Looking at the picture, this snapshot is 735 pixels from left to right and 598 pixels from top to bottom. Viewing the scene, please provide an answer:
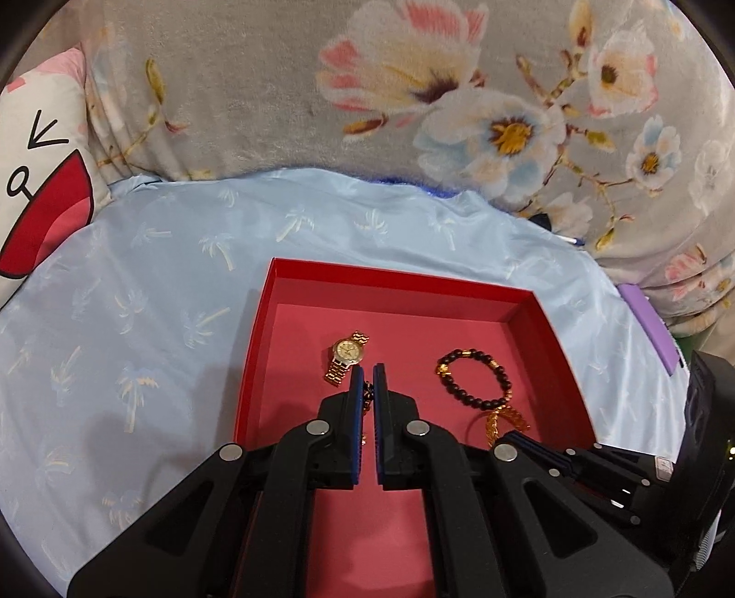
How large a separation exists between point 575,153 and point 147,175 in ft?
2.143

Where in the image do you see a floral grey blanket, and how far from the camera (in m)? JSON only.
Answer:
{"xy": [368, 92], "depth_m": 0.267}

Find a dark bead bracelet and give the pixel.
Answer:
[473, 379]

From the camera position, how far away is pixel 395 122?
0.304 metres

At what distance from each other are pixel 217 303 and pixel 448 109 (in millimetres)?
335

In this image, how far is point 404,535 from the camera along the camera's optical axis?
129 mm

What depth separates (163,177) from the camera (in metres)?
0.317

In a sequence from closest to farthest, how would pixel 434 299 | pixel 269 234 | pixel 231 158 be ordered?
1. pixel 434 299
2. pixel 269 234
3. pixel 231 158

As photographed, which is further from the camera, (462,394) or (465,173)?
(465,173)

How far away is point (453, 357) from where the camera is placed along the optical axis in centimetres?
22.7

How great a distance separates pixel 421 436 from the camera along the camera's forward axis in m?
0.073

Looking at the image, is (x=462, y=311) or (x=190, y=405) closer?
(x=190, y=405)

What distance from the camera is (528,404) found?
0.211m

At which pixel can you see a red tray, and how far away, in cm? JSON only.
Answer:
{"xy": [399, 285], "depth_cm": 22.9}

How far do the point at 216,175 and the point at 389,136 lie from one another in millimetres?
248

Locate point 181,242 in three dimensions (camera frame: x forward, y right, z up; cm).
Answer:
(23.8, -18.9, 5.7)

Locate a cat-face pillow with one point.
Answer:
(36, 175)

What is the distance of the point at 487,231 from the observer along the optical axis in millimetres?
336

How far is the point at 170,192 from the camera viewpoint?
286 mm

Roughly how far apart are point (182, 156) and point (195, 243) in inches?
7.12

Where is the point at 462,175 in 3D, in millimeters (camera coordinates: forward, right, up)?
(370, 139, 180)

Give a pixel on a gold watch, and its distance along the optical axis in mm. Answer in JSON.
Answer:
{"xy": [345, 358], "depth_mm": 195}

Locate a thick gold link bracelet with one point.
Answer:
[503, 420]
